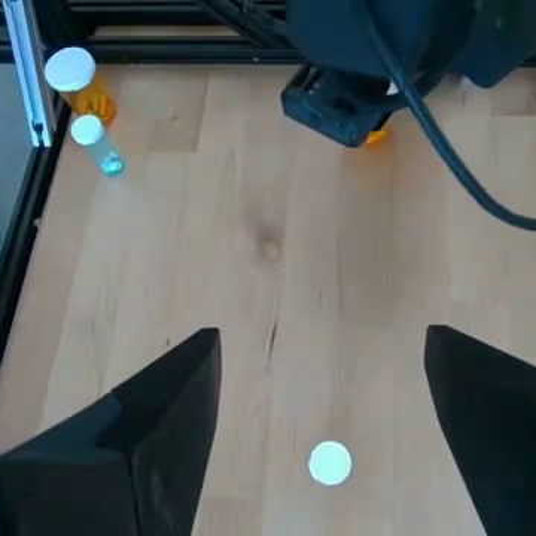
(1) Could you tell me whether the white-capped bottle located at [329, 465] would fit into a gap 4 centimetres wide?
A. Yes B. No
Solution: A.
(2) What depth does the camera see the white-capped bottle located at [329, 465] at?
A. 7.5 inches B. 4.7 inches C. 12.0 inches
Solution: C.
